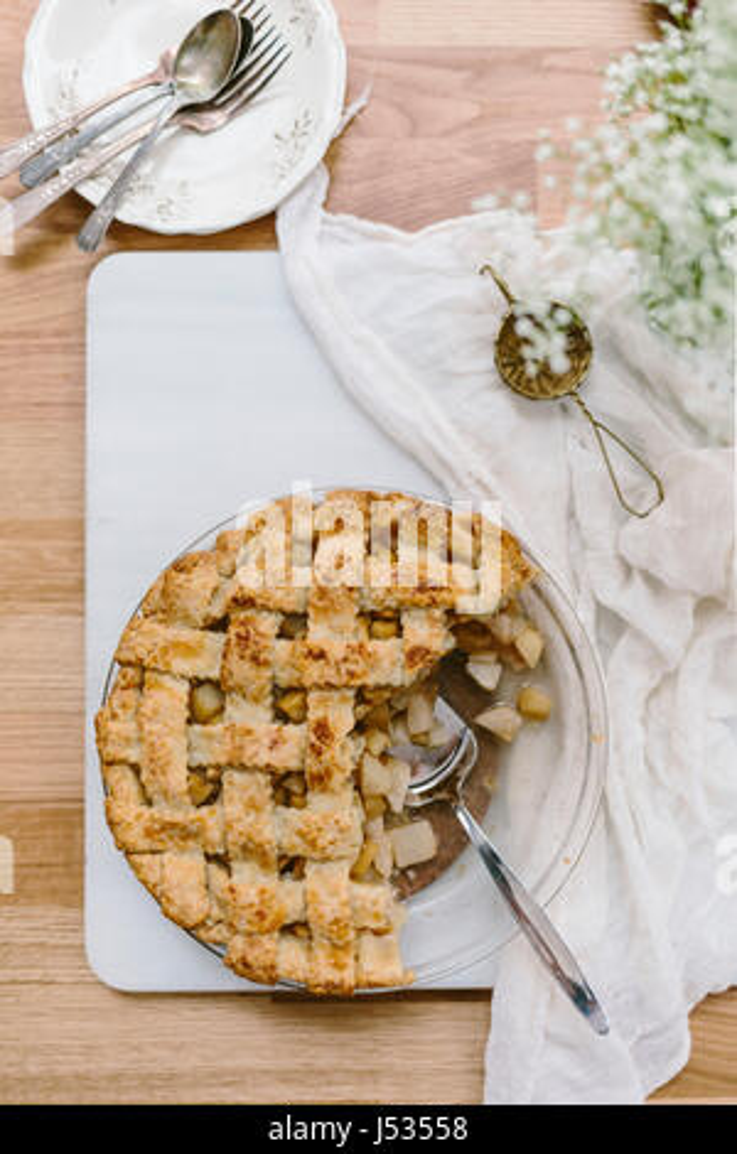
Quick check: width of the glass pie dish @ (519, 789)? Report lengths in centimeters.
~25.3 centimeters
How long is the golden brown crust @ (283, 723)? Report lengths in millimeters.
~234 millimeters
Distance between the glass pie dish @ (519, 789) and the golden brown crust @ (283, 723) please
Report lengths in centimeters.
~12.8 centimeters
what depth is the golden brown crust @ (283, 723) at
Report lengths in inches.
~36.2 inches
